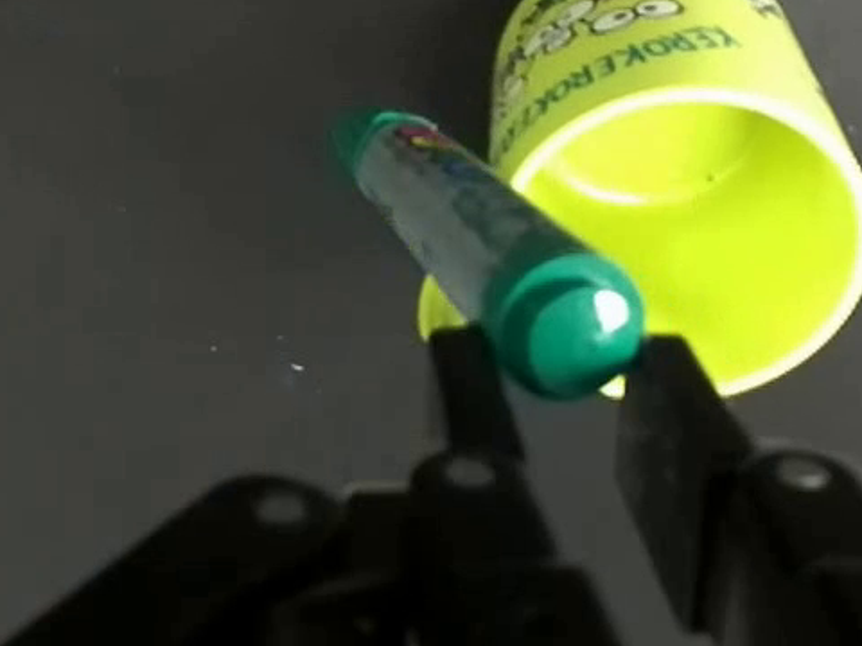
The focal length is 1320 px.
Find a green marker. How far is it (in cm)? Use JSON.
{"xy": [527, 279], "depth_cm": 16.4}
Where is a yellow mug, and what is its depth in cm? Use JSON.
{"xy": [670, 144], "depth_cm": 36.5}
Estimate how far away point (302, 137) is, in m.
0.404
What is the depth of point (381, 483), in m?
0.482
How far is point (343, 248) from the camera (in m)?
0.425
